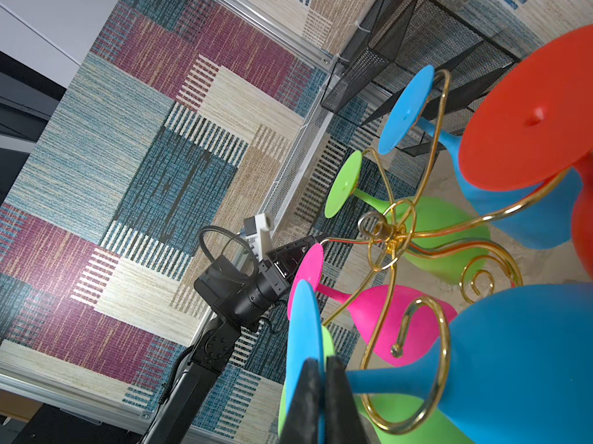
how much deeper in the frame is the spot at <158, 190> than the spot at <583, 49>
roughly 689mm
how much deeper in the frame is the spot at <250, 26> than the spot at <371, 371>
roughly 689mm
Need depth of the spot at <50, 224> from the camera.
roughly 775mm
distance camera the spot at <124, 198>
roughly 794mm
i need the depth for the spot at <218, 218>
roughly 833mm
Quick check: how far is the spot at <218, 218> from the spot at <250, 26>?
roughly 502mm
